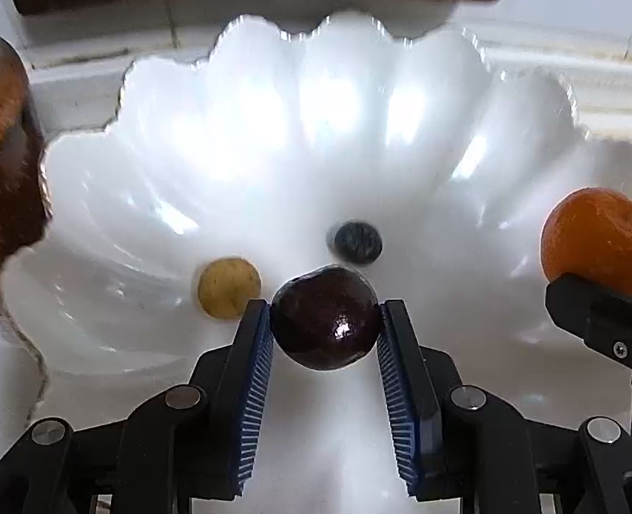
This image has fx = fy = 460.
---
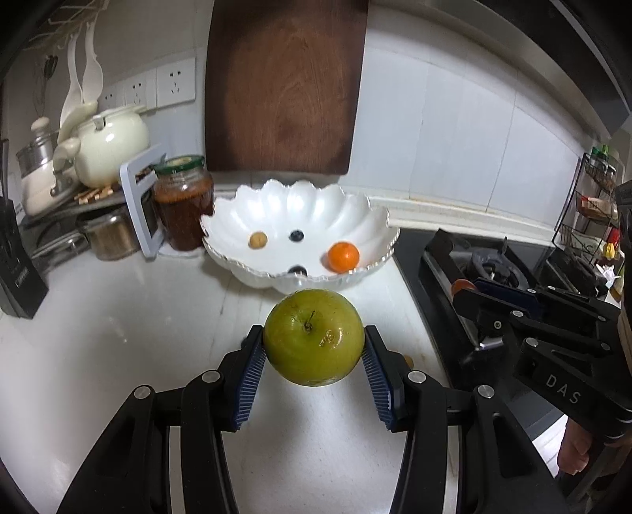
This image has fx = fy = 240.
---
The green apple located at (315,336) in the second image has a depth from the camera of 9.8 centimetres.
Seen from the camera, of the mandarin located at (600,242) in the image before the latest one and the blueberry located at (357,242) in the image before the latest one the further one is the blueberry.
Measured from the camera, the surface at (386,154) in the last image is 43.7 centimetres away.
